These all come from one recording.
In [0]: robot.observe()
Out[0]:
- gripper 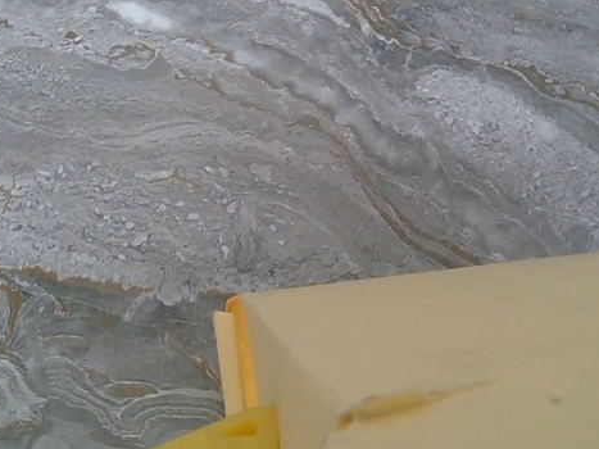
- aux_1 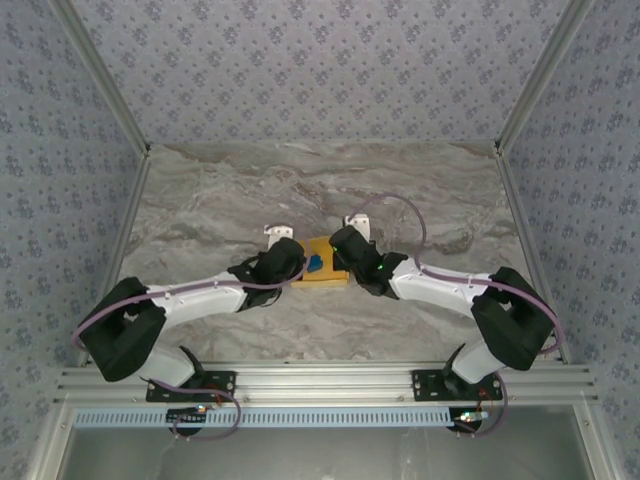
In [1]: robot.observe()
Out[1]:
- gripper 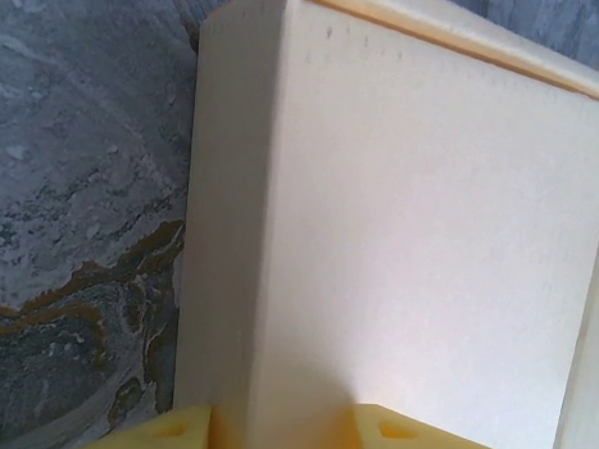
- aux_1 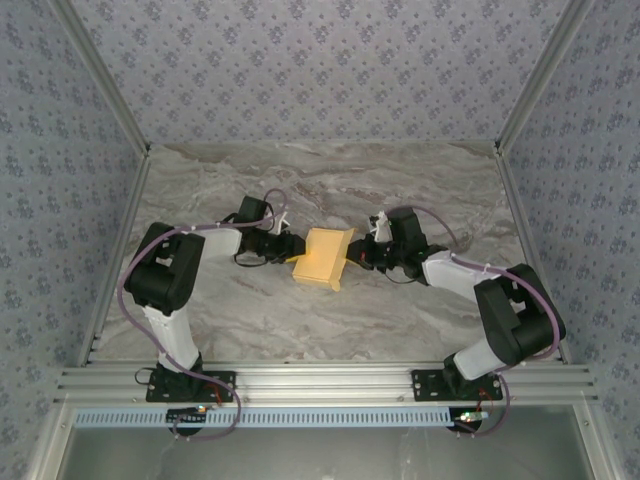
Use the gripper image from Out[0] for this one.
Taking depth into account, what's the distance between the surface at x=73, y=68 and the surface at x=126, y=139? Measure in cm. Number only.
5
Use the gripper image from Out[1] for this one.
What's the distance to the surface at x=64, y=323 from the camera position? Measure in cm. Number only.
9
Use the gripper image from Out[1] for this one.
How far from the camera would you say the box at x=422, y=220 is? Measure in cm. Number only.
9
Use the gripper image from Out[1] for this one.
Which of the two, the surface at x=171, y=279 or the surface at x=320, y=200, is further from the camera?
surface at x=171, y=279
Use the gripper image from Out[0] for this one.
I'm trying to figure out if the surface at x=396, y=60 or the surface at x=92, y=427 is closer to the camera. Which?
surface at x=92, y=427
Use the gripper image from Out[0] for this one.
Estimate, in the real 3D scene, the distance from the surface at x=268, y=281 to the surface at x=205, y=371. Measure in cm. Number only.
4
